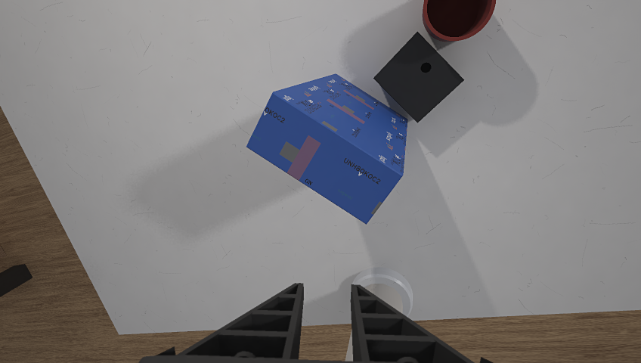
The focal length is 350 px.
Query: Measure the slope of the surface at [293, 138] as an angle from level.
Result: 0 deg
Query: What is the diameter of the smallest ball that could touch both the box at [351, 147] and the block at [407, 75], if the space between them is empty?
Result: 9 mm
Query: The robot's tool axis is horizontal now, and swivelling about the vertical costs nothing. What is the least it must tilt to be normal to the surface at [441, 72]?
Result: 90 deg
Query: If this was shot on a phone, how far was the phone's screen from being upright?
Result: 66 deg
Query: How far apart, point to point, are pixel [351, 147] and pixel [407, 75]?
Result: 185 mm
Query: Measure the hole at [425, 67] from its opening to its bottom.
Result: 10 mm
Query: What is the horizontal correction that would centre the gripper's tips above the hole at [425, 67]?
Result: 75 mm
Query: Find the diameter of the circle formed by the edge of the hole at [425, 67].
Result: 11 mm
